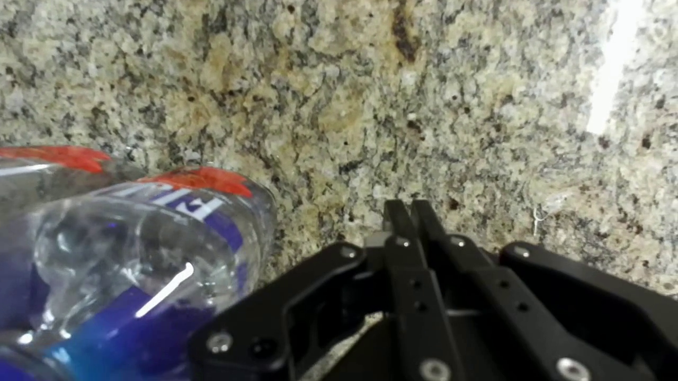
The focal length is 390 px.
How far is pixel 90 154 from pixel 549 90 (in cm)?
24.8

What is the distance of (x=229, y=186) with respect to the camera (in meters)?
0.176

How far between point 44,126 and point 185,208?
15.4 cm

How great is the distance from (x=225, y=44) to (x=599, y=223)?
0.244 m

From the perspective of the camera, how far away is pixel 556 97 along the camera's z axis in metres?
0.223

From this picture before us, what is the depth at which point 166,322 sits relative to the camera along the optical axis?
0.331 ft

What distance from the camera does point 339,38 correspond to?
0.215 meters

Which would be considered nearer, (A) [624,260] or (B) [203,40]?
(B) [203,40]

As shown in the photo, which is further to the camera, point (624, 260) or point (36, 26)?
point (624, 260)

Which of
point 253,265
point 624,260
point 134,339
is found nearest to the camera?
point 134,339

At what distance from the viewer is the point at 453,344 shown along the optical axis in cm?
7.5

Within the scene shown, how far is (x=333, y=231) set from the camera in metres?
0.233

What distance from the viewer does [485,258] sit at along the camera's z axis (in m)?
0.121

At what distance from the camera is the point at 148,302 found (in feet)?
0.327

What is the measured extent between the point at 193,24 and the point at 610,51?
0.233 m

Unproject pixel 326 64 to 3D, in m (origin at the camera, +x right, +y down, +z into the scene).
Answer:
(-0.008, -0.071, 0.217)

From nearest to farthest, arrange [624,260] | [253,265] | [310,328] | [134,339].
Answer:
[134,339]
[310,328]
[253,265]
[624,260]

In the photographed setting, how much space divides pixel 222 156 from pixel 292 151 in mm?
41

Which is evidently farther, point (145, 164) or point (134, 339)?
point (145, 164)

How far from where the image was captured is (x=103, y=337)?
89 mm

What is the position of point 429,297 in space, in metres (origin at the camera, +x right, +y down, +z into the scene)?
(0.021, 0.026, 0.094)

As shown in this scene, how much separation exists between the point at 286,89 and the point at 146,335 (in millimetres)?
155

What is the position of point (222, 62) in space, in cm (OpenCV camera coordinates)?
(-6.6, -7.1, 21.5)
